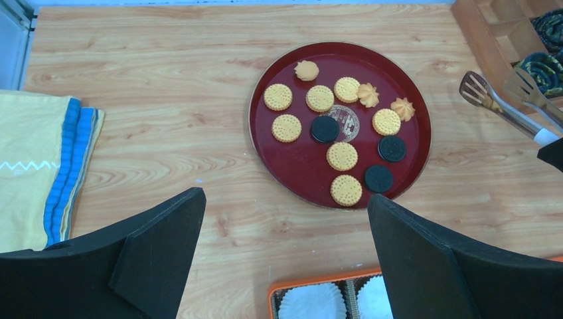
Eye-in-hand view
The correct sideways move for the gripper to line up with the golden cookie at (x=344, y=186) is to the right.
To reach the horizontal middle of the picture, the black cookie at (x=378, y=177) must slide left.
Decreasing the gripper's distance from the dark red plate at (x=296, y=163) requires a lateral move to the right.
